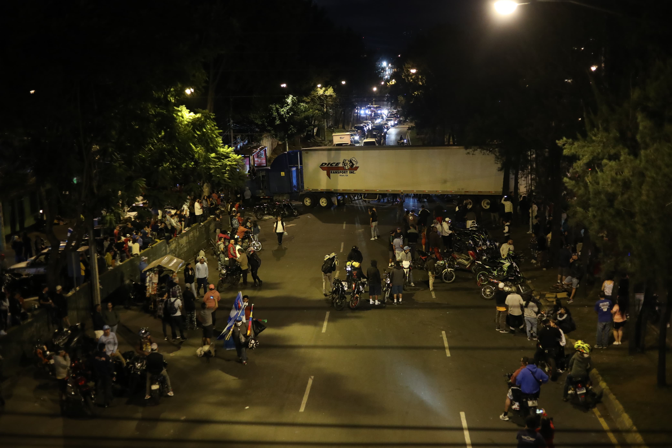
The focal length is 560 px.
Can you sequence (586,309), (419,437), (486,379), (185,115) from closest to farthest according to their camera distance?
1. (419,437)
2. (486,379)
3. (586,309)
4. (185,115)

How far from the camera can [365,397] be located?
37.0ft

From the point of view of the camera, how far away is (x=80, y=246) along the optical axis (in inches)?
775

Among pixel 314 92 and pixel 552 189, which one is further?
pixel 314 92

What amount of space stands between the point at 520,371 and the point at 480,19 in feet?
104

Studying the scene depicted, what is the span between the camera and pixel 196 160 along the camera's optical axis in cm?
1944

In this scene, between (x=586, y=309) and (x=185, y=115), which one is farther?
(x=185, y=115)

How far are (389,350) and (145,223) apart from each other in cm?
1394

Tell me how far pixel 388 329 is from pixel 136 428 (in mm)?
7076

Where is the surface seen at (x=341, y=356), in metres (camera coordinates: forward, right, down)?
(13.40, 0.14, 3.14)

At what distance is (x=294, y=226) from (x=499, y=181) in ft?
38.0

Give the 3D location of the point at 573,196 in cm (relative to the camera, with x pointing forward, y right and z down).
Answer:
(2047, 861, -100)

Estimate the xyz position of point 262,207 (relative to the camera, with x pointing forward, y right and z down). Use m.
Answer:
(32.41, -4.25, -0.96)

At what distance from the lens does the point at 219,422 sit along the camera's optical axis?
10469mm

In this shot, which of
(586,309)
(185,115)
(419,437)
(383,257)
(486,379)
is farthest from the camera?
(383,257)

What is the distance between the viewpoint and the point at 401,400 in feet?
36.6

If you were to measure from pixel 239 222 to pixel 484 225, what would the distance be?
12.9m

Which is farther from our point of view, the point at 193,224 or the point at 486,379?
the point at 193,224

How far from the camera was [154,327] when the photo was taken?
15703 mm

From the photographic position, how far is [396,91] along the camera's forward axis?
55750 mm

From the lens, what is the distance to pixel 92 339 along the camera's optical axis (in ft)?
43.0

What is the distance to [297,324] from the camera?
1568 cm

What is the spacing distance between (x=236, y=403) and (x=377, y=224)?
58.8 ft
